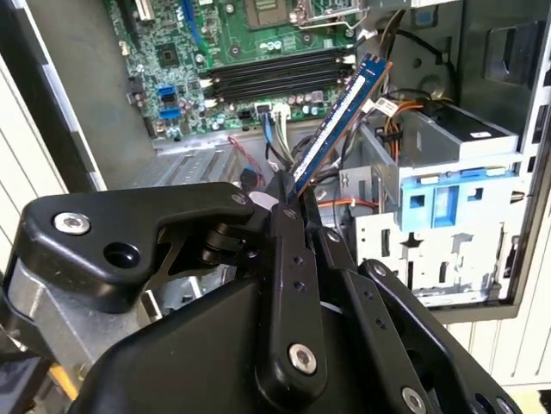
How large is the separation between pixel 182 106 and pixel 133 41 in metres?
0.079

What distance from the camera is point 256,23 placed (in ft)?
1.114

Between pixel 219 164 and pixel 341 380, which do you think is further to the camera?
pixel 219 164

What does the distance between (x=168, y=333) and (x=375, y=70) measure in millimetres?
121

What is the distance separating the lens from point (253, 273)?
102 millimetres

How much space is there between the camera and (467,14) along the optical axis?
1.067 ft

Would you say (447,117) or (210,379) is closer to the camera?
(210,379)

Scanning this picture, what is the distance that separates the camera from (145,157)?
0.385 meters

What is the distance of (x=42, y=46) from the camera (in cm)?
21.7

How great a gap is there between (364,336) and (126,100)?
36.0cm

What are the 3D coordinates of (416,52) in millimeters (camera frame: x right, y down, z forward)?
(150, -162, 356)

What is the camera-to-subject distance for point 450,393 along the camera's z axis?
0.080 metres

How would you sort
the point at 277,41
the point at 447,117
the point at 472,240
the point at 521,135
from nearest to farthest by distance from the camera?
the point at 521,135, the point at 472,240, the point at 447,117, the point at 277,41

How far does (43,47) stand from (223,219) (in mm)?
205

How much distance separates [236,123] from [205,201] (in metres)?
0.304

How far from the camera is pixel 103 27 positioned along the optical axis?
33.0 cm

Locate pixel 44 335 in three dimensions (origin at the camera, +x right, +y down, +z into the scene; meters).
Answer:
(-0.047, 0.026, 0.068)

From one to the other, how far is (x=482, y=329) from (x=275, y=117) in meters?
0.457

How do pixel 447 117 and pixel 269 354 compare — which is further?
pixel 447 117

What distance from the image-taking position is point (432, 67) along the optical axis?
36.3cm

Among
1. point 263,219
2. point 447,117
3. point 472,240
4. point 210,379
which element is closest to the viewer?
point 210,379

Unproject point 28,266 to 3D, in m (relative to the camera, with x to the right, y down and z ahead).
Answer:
(-0.047, 0.012, 0.065)

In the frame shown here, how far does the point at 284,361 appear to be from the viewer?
61 mm
